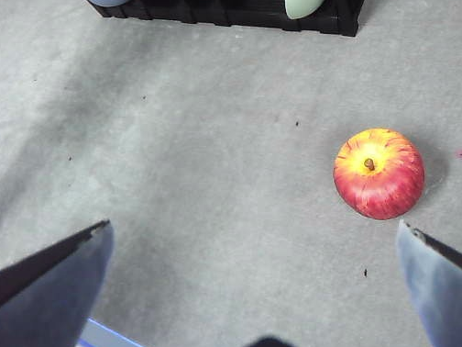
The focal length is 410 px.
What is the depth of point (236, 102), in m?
0.477
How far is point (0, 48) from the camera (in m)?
0.705
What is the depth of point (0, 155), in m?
0.585
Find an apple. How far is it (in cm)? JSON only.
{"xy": [379, 172], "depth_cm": 32.1}
